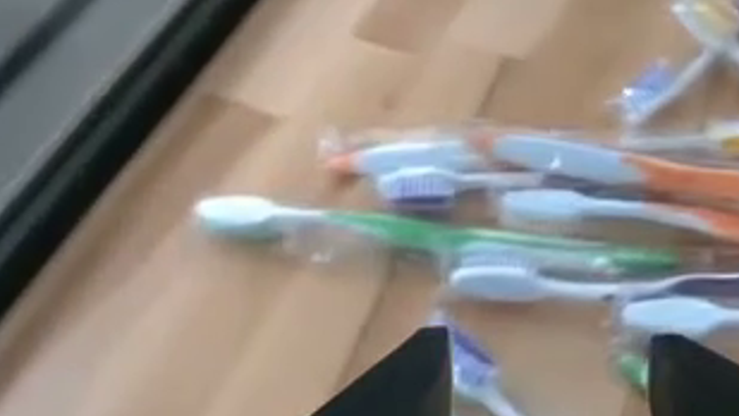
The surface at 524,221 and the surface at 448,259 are 3.2cm apart.
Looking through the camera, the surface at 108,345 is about 30.4cm away.
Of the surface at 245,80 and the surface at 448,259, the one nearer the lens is the surface at 448,259.
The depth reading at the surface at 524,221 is 28.3cm.
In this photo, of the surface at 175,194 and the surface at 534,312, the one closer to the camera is the surface at 534,312.
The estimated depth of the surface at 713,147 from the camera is 29.4cm.
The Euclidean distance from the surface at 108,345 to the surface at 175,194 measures 6.8cm.
